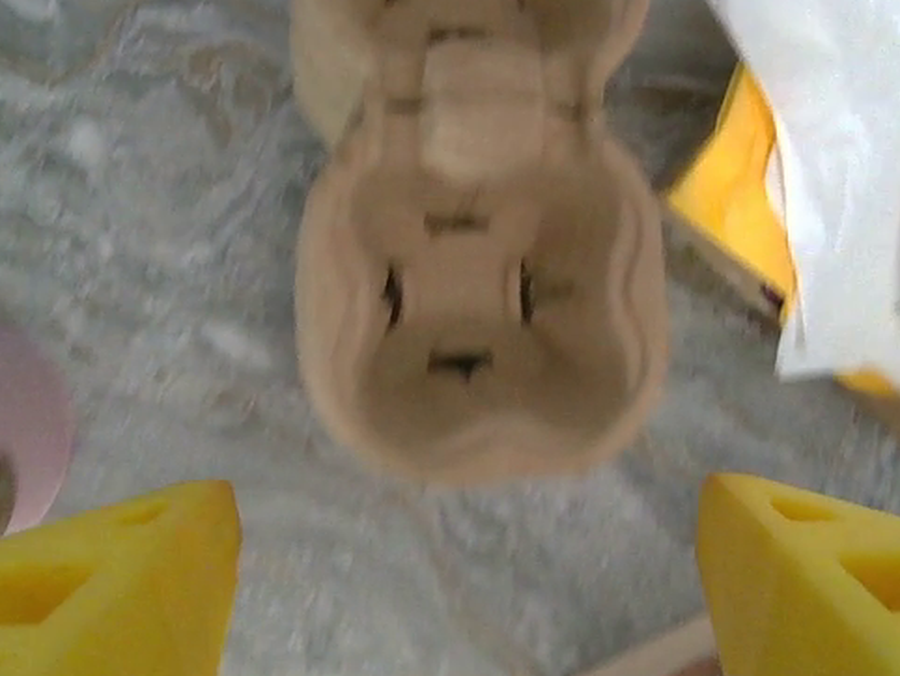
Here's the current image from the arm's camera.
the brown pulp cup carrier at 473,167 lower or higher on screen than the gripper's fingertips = higher
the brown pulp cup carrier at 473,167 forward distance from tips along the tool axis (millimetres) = 133
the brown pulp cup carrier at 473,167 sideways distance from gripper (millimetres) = right 3
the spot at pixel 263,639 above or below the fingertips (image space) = below
